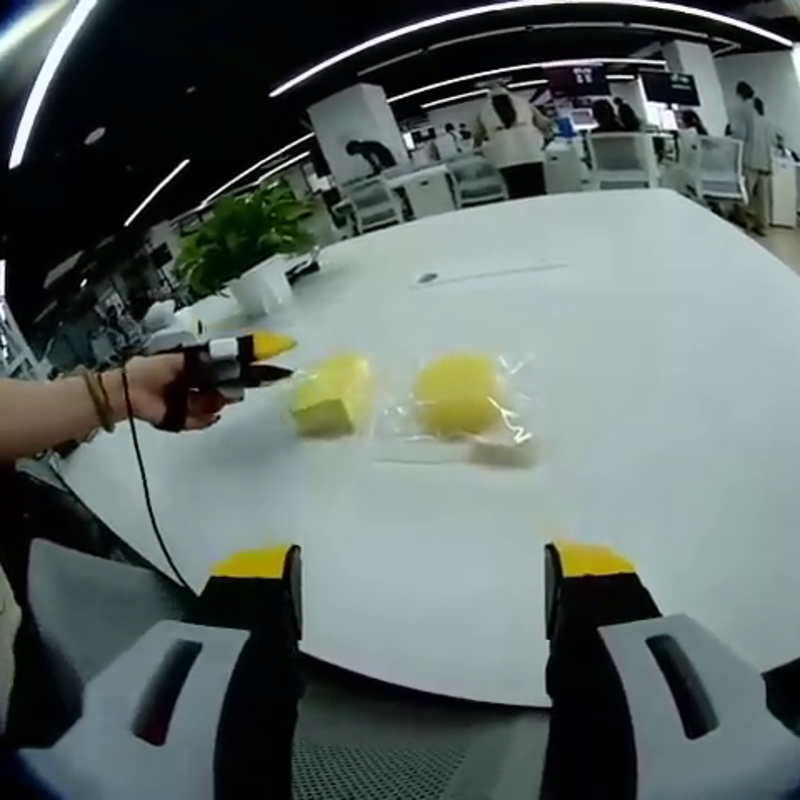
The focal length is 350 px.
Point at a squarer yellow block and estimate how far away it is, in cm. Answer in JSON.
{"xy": [330, 394], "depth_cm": 36.4}
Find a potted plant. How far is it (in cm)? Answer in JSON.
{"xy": [249, 242], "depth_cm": 68.3}
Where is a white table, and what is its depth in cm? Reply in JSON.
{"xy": [685, 384], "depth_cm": 26.2}
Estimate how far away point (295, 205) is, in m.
0.743
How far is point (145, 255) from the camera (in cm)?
421.5
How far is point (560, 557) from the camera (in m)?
0.092
